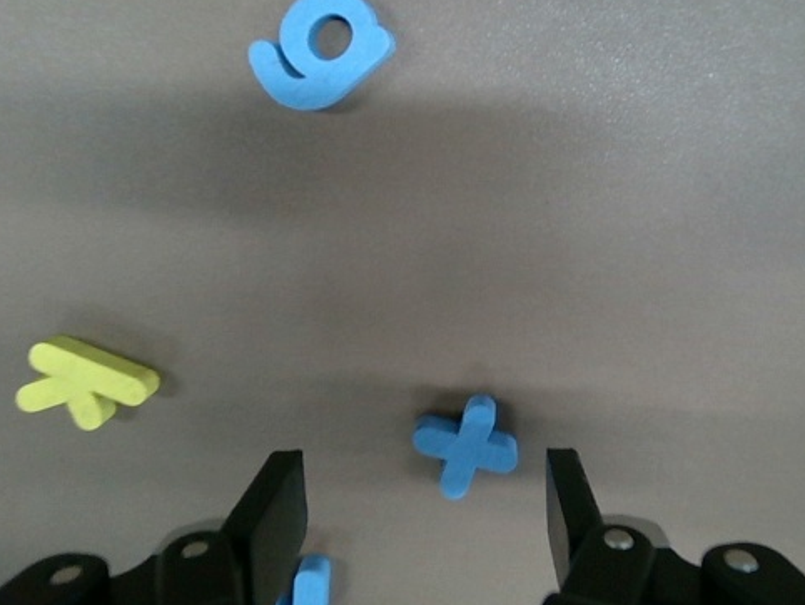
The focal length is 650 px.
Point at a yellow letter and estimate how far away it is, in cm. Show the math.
Location: (84, 381)
Endpoints: (33, 370), (140, 402)
Apparent size = sqrt((140 - 33)**2 + (402 - 370)**2) = 112 px
True size ~ 3.1 cm
Depth = focal length * true size / apparent size = 650 * 3.1 / 112 = 18.0 cm
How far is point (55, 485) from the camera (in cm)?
19.3
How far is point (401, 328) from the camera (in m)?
0.180
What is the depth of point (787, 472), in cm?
18.6
